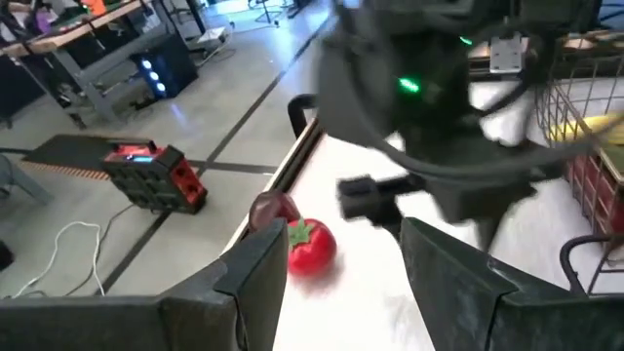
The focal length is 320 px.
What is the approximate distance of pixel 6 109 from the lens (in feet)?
12.423

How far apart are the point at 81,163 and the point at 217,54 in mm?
2162

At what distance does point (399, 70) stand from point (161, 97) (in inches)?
148.04

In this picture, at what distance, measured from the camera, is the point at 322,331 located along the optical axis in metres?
0.330

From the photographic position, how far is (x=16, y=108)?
3.861m

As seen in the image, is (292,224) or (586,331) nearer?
(586,331)

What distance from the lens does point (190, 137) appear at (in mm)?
2598

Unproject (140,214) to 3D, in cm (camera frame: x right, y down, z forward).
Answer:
(-112.3, 22.6, 202.4)

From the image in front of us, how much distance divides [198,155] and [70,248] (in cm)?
98.4

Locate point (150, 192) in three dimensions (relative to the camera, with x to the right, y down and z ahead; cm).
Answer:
(-97.2, 8.1, 185.7)

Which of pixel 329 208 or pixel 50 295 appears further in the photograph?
pixel 50 295

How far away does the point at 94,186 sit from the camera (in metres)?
2.426

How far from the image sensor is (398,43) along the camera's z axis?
0.169m

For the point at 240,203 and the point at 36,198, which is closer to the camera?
the point at 240,203

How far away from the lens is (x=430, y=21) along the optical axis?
169mm

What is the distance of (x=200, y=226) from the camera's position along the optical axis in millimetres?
1802

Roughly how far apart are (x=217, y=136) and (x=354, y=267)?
2320 millimetres

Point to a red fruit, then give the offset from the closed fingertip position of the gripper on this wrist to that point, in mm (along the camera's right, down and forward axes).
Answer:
[310, 247], offset (-15, 55, 233)
